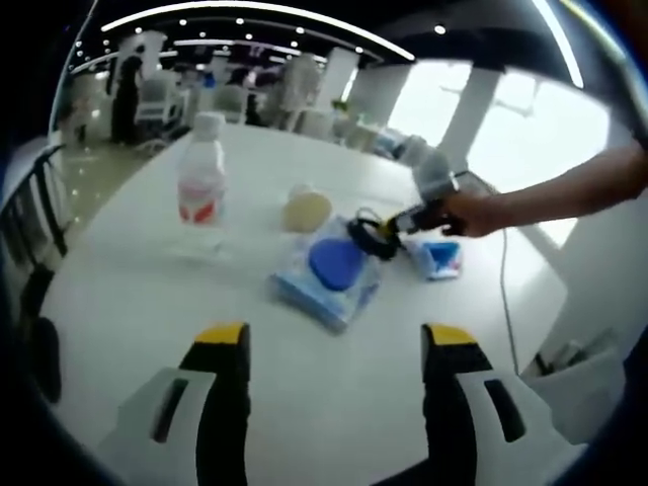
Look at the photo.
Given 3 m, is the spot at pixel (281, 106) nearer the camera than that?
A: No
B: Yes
B
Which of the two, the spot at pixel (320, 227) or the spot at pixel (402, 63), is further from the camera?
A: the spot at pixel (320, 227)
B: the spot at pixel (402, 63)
B
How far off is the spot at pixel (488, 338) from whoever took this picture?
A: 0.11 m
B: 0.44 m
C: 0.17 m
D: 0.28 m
D
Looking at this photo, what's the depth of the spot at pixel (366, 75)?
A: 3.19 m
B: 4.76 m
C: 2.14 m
B
